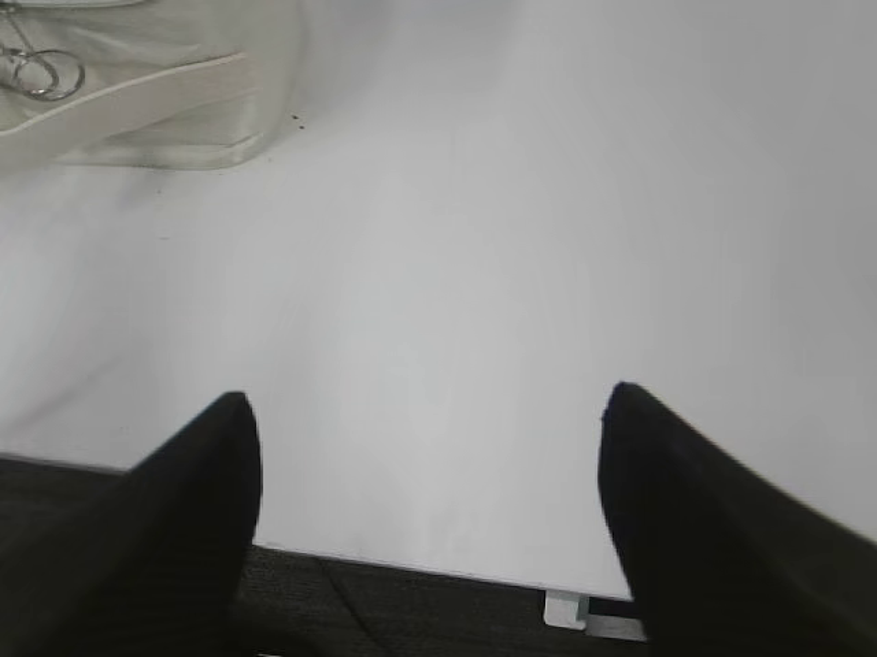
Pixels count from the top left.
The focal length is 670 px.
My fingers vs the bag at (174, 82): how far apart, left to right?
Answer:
Left 12.1 cm
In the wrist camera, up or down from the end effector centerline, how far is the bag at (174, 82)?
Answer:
Up 3.5 cm
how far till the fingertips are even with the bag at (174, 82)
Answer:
24.5 cm
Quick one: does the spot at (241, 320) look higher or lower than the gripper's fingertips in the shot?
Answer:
Higher
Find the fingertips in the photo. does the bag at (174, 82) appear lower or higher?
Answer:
Higher
